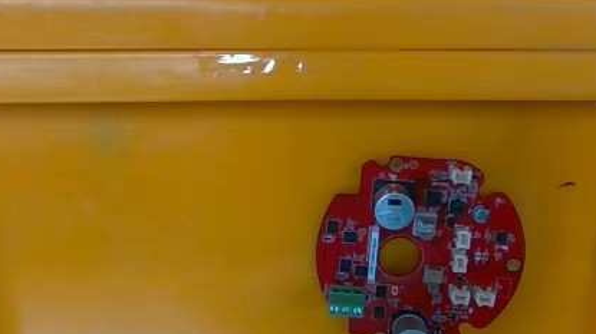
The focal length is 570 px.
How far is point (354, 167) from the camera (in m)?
0.249
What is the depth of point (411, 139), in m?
0.246
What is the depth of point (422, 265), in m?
0.255
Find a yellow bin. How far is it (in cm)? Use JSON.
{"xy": [174, 23], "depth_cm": 16.4}
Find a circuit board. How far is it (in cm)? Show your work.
Position in the image: (471, 255)
Edges: (349, 326), (480, 188)
Apparent size = √((480 − 349)² + (326 − 188)²) = 190 px
Physical size ≈ 8.7 cm
Depth = focal length × physical size / apparent size = 570 × 8.7 / 190 = 26.1 cm
